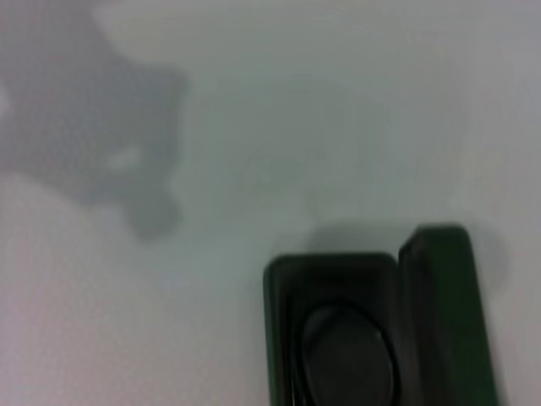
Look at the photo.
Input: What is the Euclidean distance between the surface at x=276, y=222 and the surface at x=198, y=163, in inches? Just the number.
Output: 2
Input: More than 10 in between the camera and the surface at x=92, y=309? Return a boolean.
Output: false
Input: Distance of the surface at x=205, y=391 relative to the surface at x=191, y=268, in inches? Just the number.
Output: 2
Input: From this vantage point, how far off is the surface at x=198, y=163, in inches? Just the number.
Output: 10
